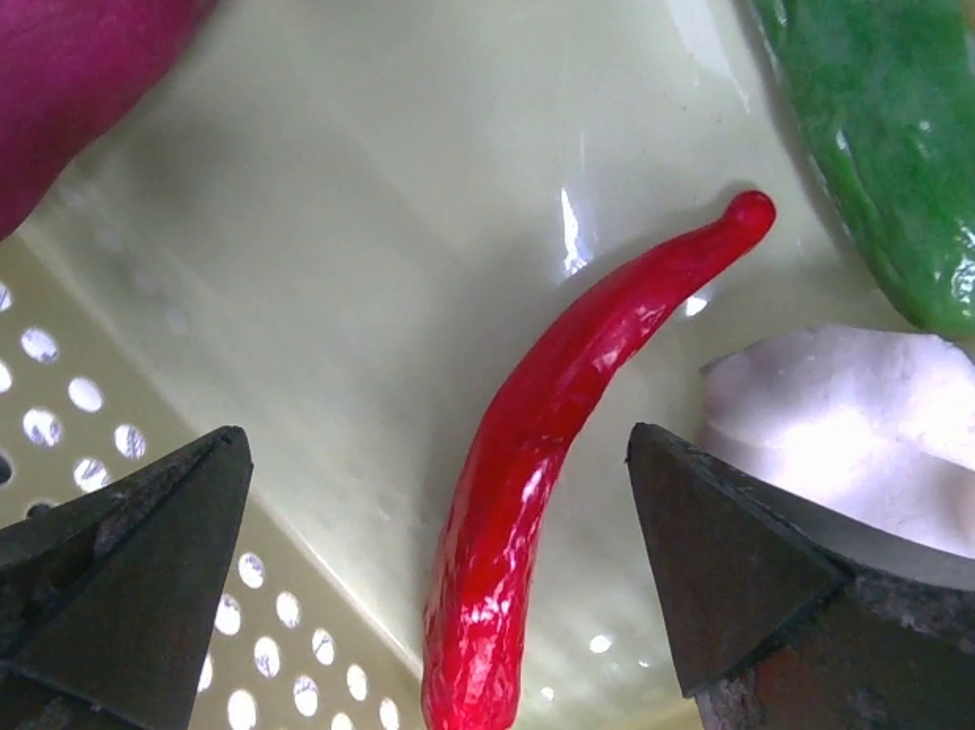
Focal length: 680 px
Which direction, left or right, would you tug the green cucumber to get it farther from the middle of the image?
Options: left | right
right

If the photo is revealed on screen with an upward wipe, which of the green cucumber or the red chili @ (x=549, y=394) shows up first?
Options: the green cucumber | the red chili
the red chili

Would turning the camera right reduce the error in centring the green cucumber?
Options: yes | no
yes

